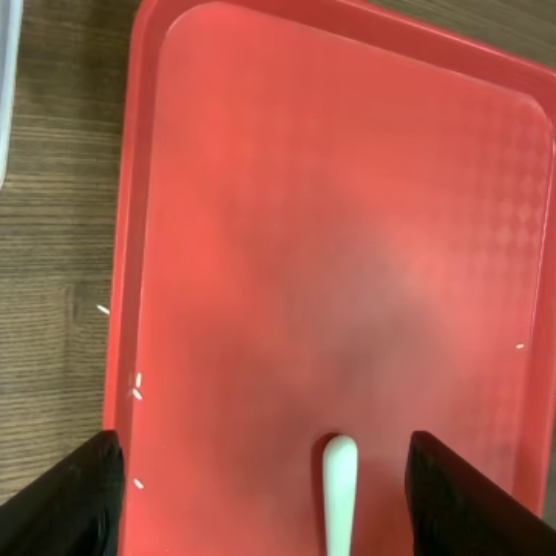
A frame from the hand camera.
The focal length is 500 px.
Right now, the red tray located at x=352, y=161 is 8.3 in from the gripper tips.
